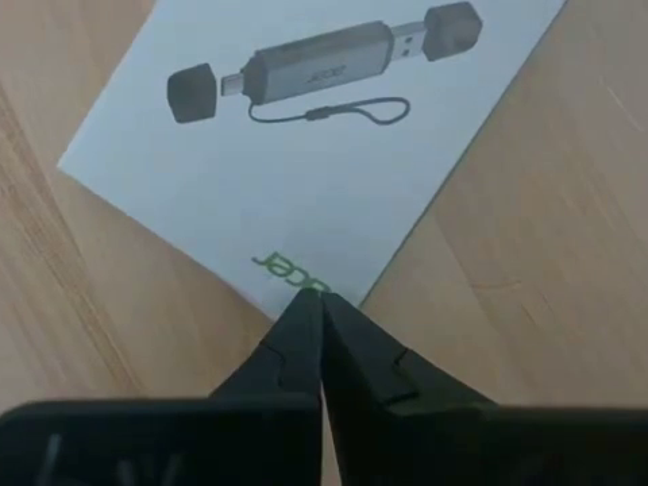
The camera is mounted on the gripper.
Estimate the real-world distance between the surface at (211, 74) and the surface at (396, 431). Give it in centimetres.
8.6 centimeters
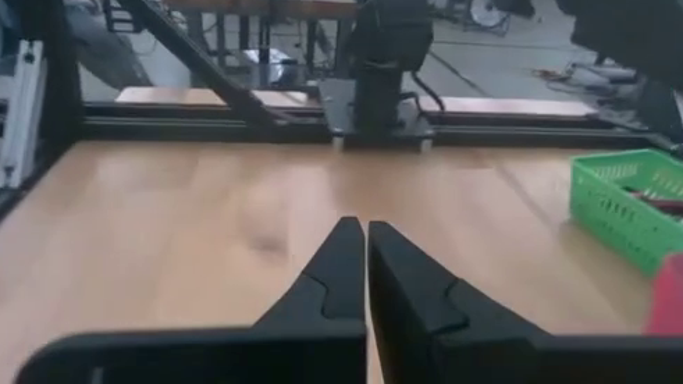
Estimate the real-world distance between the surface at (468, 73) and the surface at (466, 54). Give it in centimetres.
55.3 centimeters
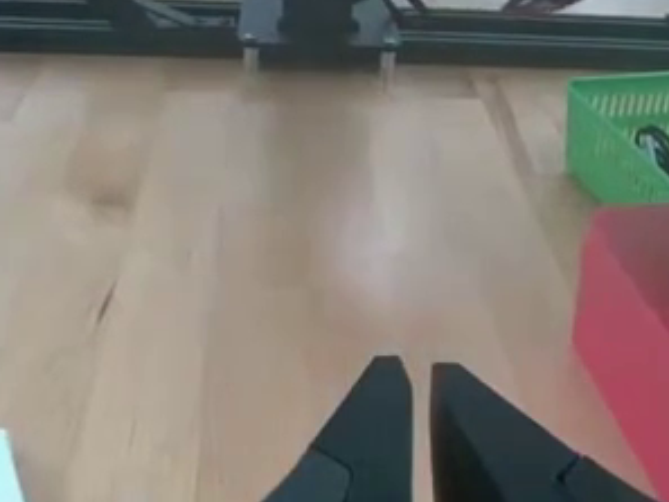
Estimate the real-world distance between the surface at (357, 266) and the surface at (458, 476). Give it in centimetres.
31.2 centimeters
